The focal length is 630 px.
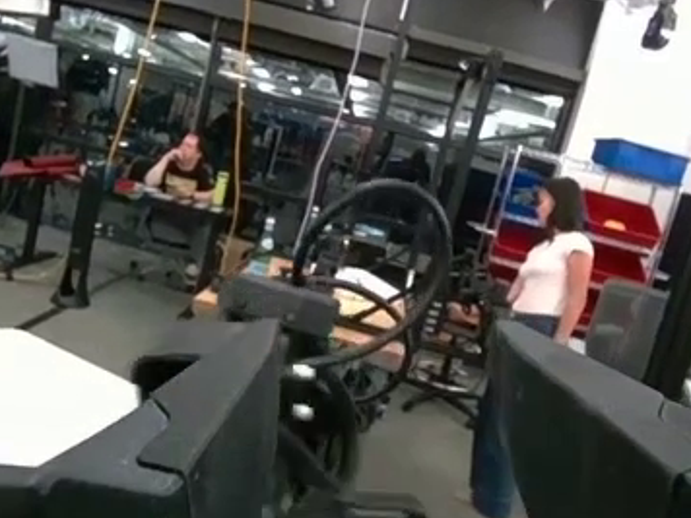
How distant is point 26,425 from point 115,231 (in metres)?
4.078

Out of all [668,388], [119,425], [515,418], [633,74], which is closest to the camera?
[119,425]

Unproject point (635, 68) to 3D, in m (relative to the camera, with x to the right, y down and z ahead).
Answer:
(2.061, -1.355, 4.464)

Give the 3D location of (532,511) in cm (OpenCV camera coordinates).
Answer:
(2.6, 3.5, 8.8)

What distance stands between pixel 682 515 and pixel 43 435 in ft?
2.783

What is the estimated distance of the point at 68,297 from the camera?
373.5 cm

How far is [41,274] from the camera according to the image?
412.7 cm

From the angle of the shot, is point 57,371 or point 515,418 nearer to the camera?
point 515,418

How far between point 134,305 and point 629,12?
13.115ft

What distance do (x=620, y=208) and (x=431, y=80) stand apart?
1752 millimetres

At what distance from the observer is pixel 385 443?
3225 mm

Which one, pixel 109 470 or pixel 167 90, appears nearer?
pixel 109 470

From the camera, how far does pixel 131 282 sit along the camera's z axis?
14.312ft

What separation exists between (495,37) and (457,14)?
0.345 meters

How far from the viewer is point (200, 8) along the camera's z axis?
15.045 ft

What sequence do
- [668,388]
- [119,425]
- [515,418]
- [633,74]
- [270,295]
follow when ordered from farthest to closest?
[633,74]
[668,388]
[270,295]
[515,418]
[119,425]

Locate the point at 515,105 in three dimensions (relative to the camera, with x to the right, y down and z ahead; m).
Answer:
(1.319, -1.196, 4.894)

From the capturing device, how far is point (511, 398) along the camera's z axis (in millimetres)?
95

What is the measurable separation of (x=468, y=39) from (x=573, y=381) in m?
5.064

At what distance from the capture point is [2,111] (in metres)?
4.642

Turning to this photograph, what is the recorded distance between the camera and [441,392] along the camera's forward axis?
3759 mm

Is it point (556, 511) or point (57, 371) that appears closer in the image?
point (556, 511)

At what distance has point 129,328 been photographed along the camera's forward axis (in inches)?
139.55
